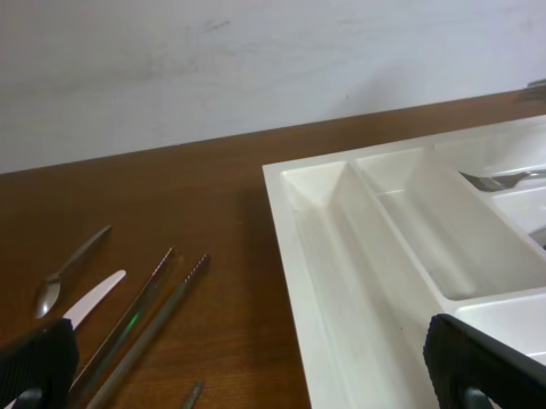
The point at [87, 373] and the point at [455, 91] differ in depth, and the closer of them is the point at [87, 373].
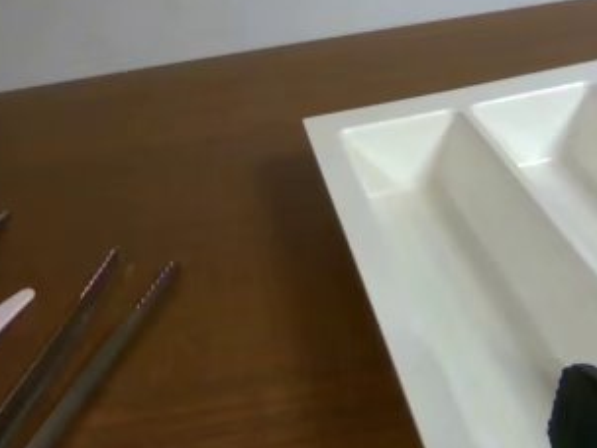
The point at [427, 427] and the point at [197, 232] differ in depth, and the closer of them is the point at [427, 427].
